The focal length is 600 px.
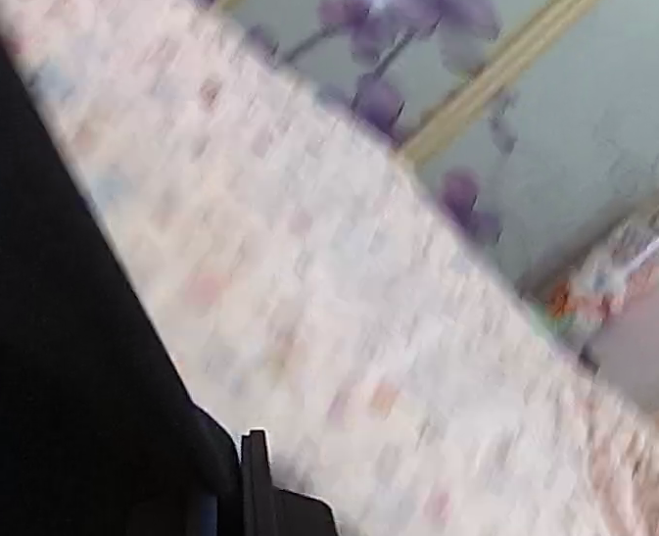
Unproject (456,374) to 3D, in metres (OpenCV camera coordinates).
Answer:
(0.167, 0.135, 0.759)

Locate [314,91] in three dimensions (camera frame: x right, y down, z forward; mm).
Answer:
(-40, -625, 2076)

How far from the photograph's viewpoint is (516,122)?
2.081 m

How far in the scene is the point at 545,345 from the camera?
3.894 feet

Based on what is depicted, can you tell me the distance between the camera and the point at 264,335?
17.54 inches

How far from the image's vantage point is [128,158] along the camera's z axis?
1.519 feet

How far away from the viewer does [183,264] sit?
0.427 metres

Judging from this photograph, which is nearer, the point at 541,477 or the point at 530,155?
the point at 541,477

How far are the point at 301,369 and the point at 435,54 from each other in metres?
1.800

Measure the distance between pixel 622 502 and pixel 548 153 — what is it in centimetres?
144.9

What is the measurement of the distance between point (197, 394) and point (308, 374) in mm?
130

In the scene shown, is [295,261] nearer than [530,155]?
Yes

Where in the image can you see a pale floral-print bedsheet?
[331,270]

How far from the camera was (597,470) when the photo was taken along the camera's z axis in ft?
3.336

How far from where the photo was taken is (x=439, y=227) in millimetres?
1179

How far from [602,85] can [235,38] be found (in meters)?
1.544

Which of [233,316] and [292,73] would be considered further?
[292,73]

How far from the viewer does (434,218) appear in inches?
47.07
